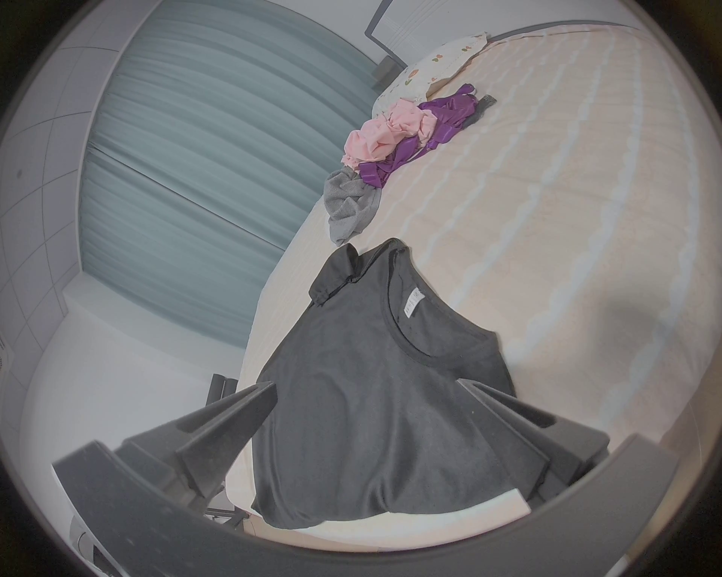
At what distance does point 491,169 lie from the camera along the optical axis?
0.194 meters

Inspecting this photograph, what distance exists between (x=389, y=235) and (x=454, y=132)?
0.243 m

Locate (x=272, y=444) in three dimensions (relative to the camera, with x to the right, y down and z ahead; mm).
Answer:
(-189, 336, 330)

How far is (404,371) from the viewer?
0.610ft

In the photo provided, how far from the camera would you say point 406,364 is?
18.9cm

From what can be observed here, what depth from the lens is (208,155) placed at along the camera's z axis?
1.063m

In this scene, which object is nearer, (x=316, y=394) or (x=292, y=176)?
(x=316, y=394)

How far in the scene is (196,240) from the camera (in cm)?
141.5

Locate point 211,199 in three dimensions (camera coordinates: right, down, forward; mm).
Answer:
(-1218, -731, 1261)

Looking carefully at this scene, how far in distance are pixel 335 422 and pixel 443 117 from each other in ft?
1.805

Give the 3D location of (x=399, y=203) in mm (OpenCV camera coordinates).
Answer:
(73, -159, 341)

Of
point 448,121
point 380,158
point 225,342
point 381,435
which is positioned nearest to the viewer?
point 381,435

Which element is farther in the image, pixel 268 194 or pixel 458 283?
pixel 268 194

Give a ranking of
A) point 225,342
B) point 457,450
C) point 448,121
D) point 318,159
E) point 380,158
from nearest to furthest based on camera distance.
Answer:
point 457,450, point 448,121, point 380,158, point 318,159, point 225,342

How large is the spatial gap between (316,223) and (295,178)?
2.562 ft

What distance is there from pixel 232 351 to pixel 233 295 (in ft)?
3.077

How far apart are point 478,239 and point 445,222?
59 mm

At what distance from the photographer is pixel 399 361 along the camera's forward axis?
197mm

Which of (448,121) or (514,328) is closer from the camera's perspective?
(514,328)

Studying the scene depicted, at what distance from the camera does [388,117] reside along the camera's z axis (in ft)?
1.194

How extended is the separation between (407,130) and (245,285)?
1.961m

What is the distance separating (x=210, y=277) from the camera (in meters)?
1.658

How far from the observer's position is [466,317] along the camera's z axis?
162 mm
